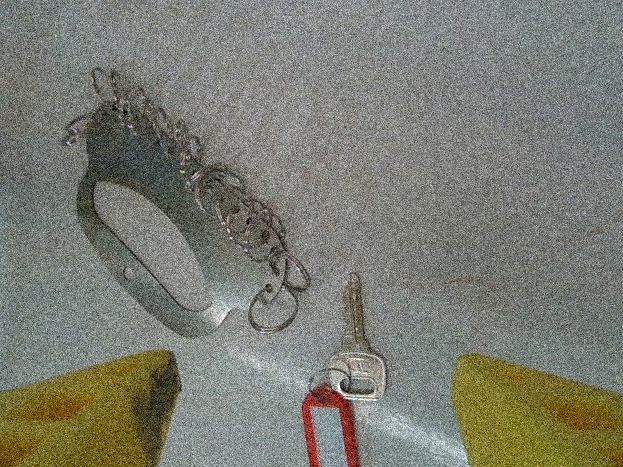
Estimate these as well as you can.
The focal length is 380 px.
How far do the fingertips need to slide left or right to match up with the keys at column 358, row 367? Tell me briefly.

Close to 0.019 m right.

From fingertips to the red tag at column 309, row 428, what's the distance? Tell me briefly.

0.090 m away.

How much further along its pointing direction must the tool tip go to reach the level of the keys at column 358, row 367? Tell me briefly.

Approximately 0.050 m.

